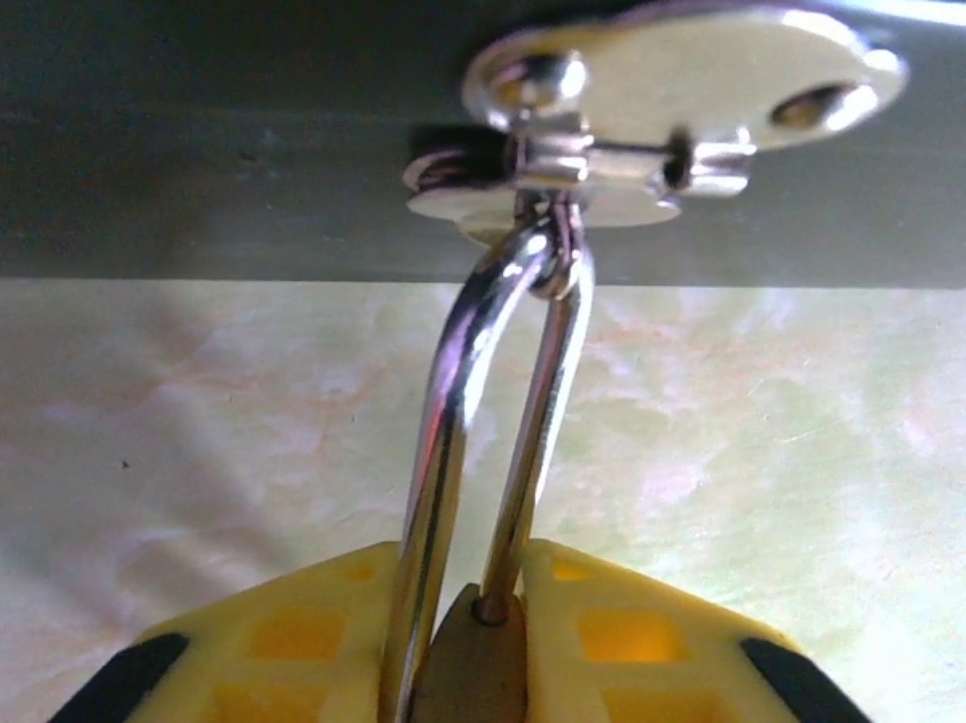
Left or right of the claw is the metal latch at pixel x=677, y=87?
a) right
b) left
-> a)
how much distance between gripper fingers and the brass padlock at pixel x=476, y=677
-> 2.5 cm
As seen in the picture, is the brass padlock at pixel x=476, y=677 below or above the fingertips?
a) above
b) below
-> b)
